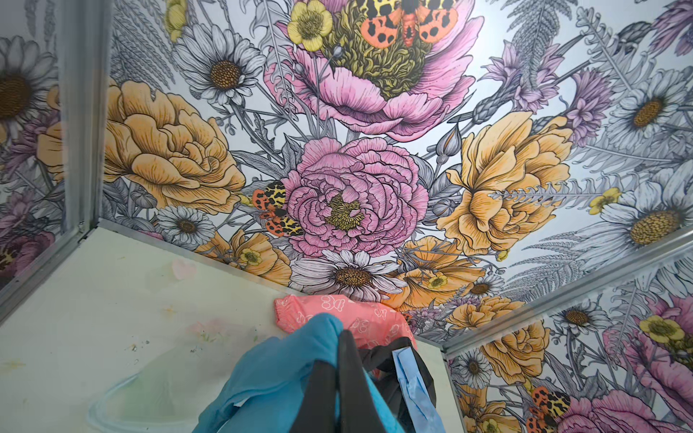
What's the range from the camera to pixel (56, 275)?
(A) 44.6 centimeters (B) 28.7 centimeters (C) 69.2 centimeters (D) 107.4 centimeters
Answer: (A)
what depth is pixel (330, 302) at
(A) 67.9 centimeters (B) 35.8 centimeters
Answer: (A)
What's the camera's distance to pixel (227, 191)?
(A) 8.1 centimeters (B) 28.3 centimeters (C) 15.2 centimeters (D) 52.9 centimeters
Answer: (D)
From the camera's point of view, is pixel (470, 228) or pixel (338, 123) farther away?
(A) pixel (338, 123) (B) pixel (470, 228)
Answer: (B)
